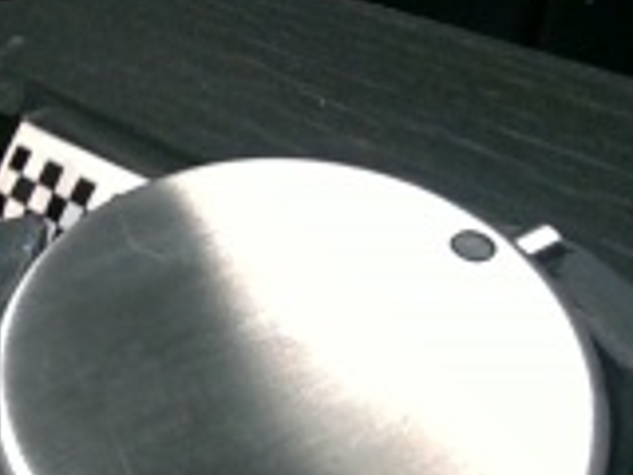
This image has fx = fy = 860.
* **depth difference (point (x=298, y=37) farther than point (x=397, y=271)) (millimeters):** 296
* **the steel-lidded jar at (x=298, y=393) depth (millimeters):** 60
* **lens-to-point (x=425, y=211) distance (millimeters):** 74
* **camera-to-point (x=172, y=283) distance (millimeters):** 66
* **distance camera to point (x=92, y=310) (millimeters):** 64
* **camera-to-point (x=318, y=120) distance (millimeters):** 292
